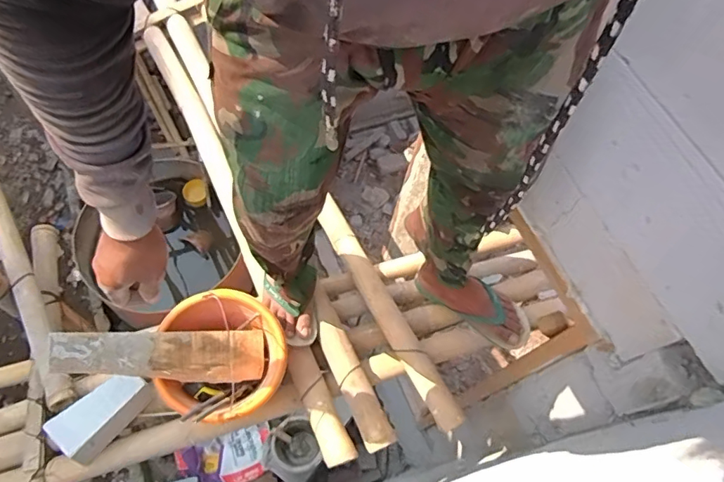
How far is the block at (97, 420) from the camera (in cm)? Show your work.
Endpoints: (59, 450), (140, 377)
Actual size: about 22.6 cm
Apparent size = sqrt((140 - 59)^2 + (450 - 377)^2) = 109 px
Focal length: about 500 px
Depth = focal length * actual size / apparent size = 500 * 22.6 / 109 = 103.7 cm
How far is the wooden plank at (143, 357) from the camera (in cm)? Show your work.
Endpoints: (48, 358), (265, 355)
Actual size: about 41.2 cm
Apparent size = sqrt((265 - 48)^2 + (358 - 355)^2) = 217 px
Depth = focal length * actual size / apparent size = 500 * 41.2 / 217 = 94.9 cm
